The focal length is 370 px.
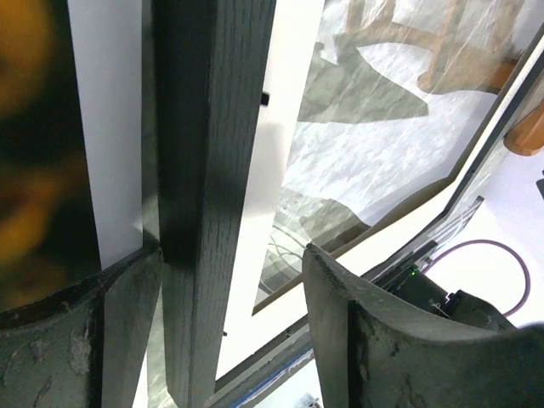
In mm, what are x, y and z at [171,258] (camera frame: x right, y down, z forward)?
(-40, 22, 143)

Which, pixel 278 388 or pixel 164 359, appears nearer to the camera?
pixel 164 359

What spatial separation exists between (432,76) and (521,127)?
0.33 m

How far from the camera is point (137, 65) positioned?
0.10 metres

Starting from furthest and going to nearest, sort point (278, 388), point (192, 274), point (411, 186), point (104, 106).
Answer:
point (278, 388) > point (411, 186) > point (192, 274) > point (104, 106)

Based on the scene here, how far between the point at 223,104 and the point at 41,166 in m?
0.05

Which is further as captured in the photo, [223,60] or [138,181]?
[138,181]

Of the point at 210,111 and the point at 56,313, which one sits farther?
the point at 210,111

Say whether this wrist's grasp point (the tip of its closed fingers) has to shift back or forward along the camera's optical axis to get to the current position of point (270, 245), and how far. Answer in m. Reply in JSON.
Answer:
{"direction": "forward", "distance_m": 0.069}

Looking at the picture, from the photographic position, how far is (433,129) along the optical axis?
0.29 meters

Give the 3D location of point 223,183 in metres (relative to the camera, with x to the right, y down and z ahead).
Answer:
(-0.016, -0.007, 0.119)

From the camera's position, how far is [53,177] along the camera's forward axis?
0.10 metres

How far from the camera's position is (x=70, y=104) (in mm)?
88

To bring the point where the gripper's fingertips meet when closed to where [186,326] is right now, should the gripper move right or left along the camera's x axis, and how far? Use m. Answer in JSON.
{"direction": "left", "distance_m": 0.021}

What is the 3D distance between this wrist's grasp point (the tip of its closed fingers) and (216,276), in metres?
0.01

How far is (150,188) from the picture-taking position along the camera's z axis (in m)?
0.12

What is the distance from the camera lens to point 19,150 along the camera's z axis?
86 millimetres

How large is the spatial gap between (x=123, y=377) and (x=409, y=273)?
0.50 meters

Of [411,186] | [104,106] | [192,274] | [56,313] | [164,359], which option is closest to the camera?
[56,313]

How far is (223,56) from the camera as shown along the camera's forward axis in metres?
0.09

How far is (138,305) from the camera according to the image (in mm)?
118

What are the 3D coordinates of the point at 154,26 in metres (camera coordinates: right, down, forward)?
(-0.031, -0.046, 0.093)

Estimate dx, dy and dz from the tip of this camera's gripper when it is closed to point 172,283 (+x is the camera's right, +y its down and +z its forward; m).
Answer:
(-0.024, 0.015, 0.004)

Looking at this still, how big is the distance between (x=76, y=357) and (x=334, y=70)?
142mm

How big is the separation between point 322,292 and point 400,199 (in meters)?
0.26

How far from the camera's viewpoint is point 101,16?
0.271 ft
